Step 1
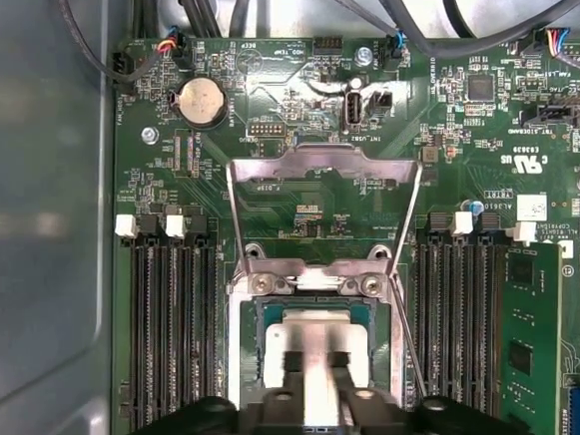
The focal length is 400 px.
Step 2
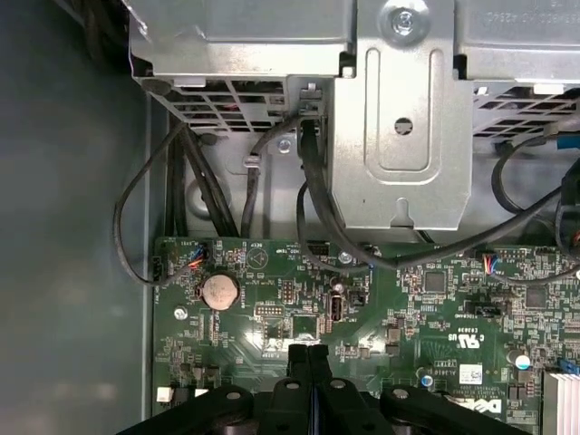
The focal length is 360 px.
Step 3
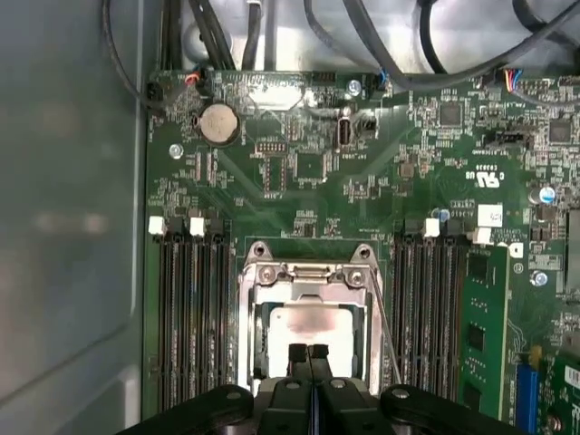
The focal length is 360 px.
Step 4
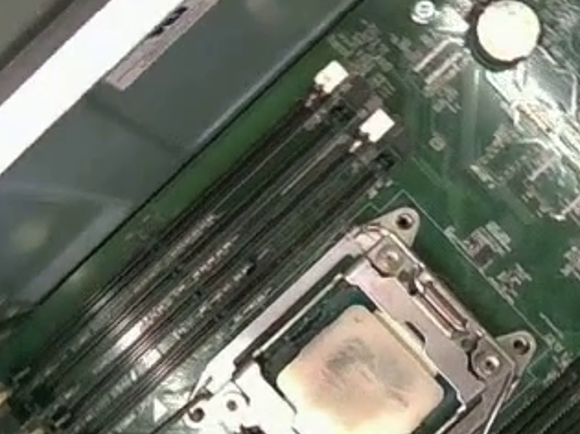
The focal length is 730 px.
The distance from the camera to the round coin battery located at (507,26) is 23.7 centimetres.
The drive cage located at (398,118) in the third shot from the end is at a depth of 12.4 centimetres.
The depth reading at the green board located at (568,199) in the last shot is 24.2 centimetres.
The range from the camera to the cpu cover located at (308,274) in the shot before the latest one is 18.6 centimetres.
